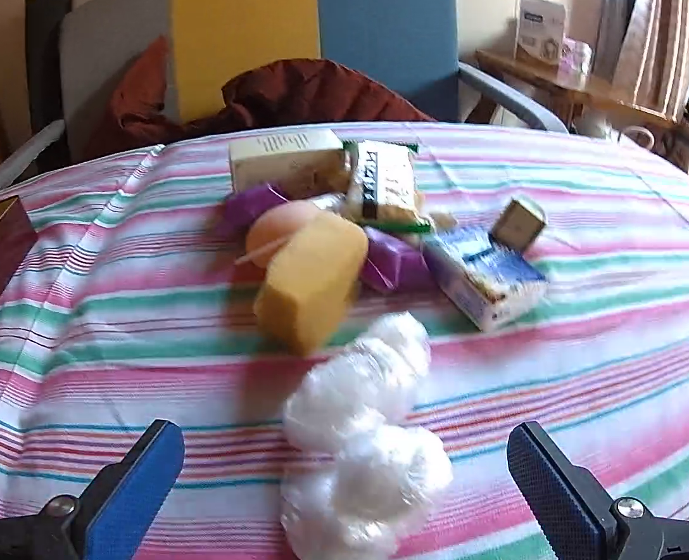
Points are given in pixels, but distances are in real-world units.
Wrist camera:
Determine the distance from the spot at pixel (420, 173) to the spot at pixel (255, 326). 25.1 centimeters
I'm trying to figure out if the spot at pixel (156, 352) or the spot at pixel (126, 28) is closer to the camera. Which? the spot at pixel (156, 352)
The spot at pixel (109, 267) or the spot at pixel (221, 320), which one's closer? the spot at pixel (221, 320)
What is the distance between the camera and the spot at pixel (420, 173)? 38.9 centimeters
Can you measure the spot at pixel (221, 320) to the spot at pixel (138, 75)? 84.1 centimeters
How much farther away does the spot at pixel (138, 75) sit than the spot at pixel (255, 326)? 51.9 centimeters
